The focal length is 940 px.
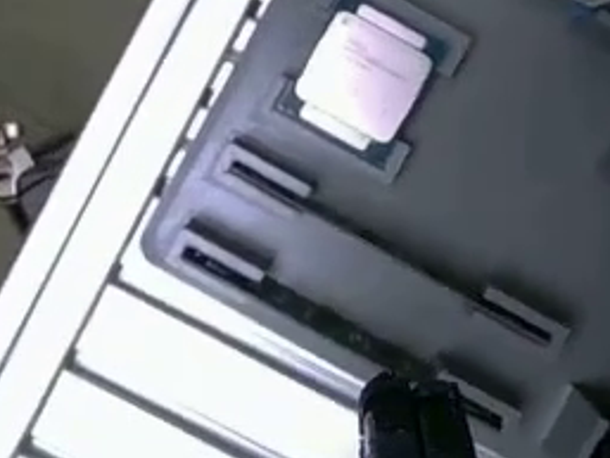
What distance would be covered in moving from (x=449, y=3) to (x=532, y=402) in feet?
0.519

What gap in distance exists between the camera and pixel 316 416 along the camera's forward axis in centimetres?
38.3

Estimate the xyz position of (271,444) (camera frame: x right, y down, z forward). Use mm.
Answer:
(-13, 86, 385)

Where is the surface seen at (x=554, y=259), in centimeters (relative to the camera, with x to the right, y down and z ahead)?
(9.7, 1.2, 36.3)

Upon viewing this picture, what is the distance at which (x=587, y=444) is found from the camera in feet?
1.098

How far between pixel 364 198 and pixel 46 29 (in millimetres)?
1003

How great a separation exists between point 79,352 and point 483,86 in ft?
0.633

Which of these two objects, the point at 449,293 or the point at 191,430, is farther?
the point at 191,430

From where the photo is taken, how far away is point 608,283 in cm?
36.3

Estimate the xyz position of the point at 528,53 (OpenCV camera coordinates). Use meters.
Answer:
(0.087, -0.068, 0.356)

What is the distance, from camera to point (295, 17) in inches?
13.95

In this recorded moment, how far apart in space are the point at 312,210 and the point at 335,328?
4.7cm

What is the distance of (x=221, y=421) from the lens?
0.385 metres

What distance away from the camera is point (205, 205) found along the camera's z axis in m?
0.363

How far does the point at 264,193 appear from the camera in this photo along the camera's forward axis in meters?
0.342

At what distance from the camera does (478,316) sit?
13.81 inches

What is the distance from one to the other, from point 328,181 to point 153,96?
0.256 ft

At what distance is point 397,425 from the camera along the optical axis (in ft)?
0.458

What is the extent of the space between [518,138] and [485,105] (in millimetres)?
18
